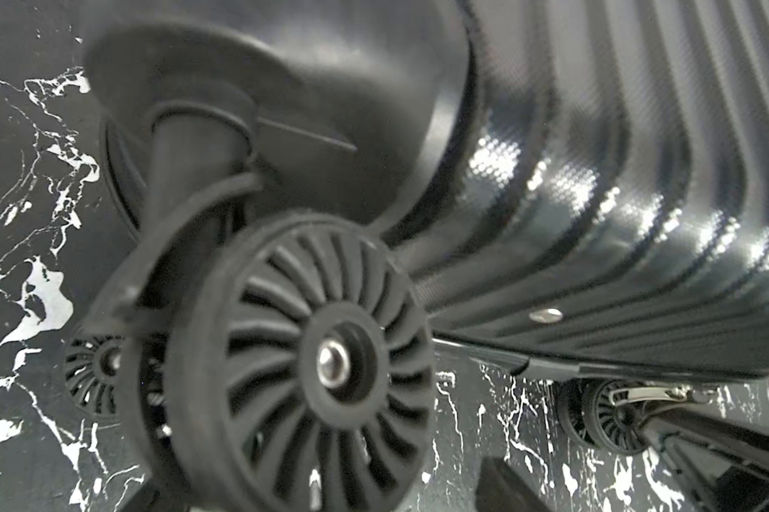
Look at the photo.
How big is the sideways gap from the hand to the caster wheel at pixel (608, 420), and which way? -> Right by 7.6 in.
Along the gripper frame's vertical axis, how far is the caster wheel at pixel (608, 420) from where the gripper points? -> Down by 5.9 in.
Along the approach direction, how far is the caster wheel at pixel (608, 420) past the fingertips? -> Approximately 6.0 in.
